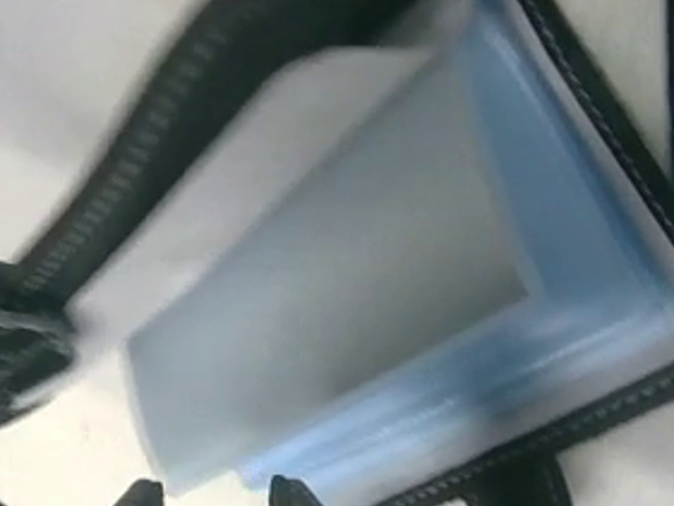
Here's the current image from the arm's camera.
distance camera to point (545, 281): 16cm
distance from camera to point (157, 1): 20cm
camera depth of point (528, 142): 16cm
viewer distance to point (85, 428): 24cm
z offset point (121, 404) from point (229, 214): 9cm
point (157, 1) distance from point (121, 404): 10cm
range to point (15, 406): 15cm
